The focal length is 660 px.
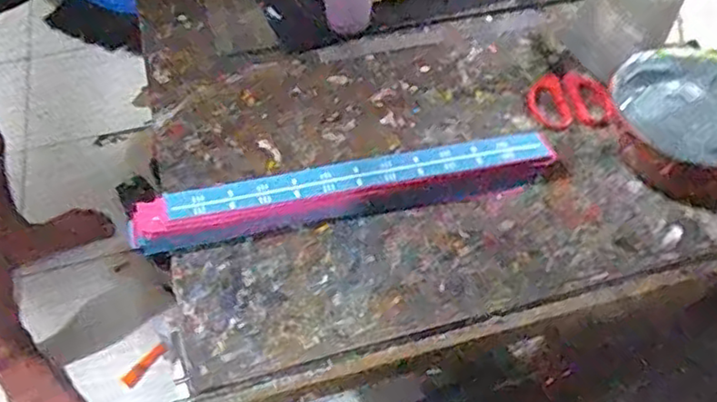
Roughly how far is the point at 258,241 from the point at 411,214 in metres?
0.157

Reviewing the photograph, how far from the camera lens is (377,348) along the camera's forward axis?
580mm

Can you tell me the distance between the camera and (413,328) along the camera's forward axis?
589 mm

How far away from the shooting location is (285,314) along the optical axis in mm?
597

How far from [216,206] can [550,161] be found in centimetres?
34.9

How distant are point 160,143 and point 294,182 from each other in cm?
18.5

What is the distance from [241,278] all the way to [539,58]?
0.476 meters

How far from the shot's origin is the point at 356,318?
59.7 centimetres

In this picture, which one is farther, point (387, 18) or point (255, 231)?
point (387, 18)

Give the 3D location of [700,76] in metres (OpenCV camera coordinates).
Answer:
(0.365, -0.133, 0.711)

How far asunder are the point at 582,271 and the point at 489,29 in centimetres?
39.4

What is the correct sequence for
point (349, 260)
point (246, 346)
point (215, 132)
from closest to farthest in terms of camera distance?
1. point (246, 346)
2. point (349, 260)
3. point (215, 132)

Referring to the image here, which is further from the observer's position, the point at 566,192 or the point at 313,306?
the point at 566,192

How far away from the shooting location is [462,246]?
2.148 ft

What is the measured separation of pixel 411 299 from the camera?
610 mm

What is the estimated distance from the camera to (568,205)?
68.3 centimetres

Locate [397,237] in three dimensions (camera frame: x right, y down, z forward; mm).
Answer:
(39, 36, 660)

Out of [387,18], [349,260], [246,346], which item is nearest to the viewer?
[246,346]

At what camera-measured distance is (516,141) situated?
697 mm

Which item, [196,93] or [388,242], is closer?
[388,242]

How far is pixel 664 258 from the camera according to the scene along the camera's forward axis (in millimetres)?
643

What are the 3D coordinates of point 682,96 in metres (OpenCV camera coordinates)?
(0.343, -0.111, 0.706)
